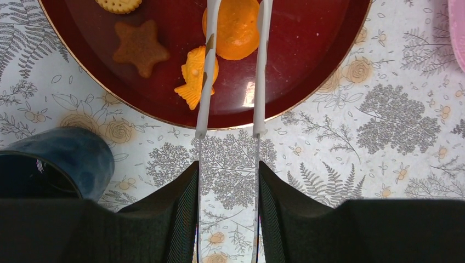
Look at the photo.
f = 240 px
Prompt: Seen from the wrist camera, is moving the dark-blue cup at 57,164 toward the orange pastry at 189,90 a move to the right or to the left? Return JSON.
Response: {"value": "right"}

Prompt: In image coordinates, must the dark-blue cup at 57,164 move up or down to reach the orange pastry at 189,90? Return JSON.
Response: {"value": "up"}

